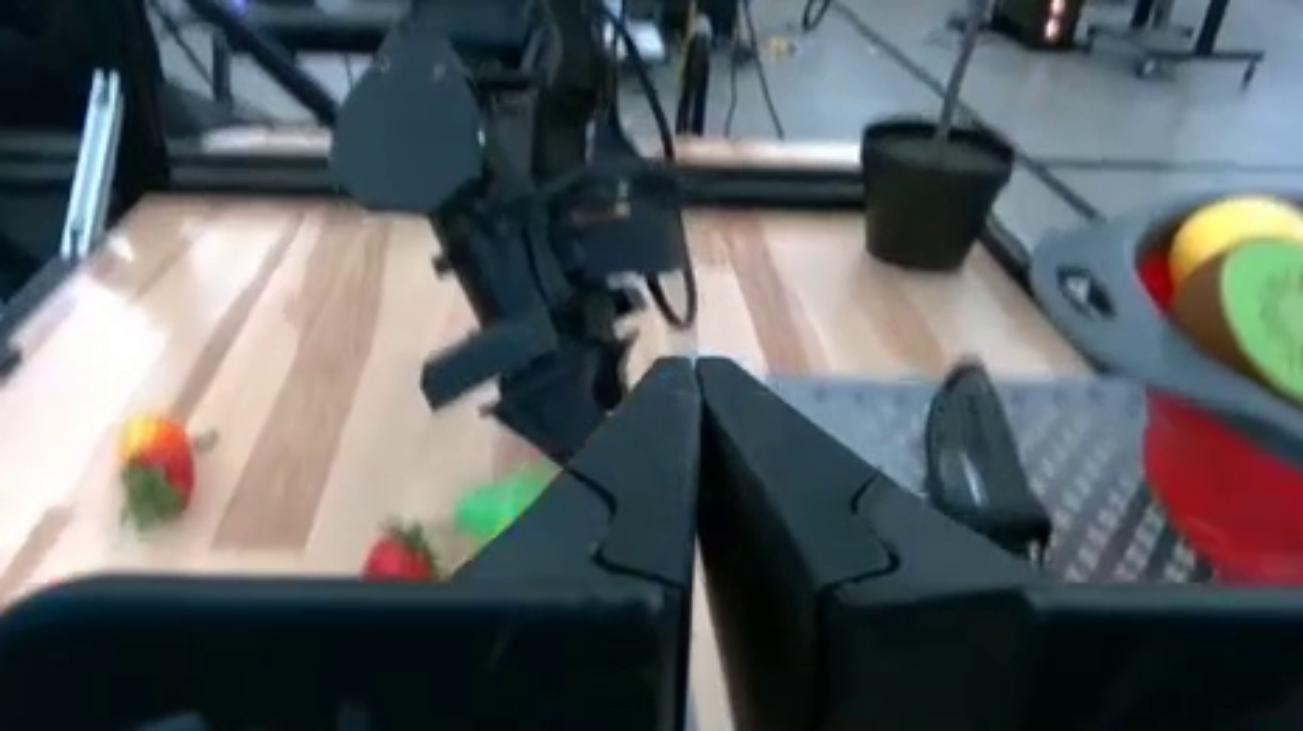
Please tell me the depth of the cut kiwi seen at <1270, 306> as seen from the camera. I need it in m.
0.240 meters

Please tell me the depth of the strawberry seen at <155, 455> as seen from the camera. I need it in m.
0.454 meters

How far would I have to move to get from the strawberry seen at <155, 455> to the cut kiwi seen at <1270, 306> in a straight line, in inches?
18.3 inches

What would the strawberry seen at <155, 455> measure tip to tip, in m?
0.054 meters

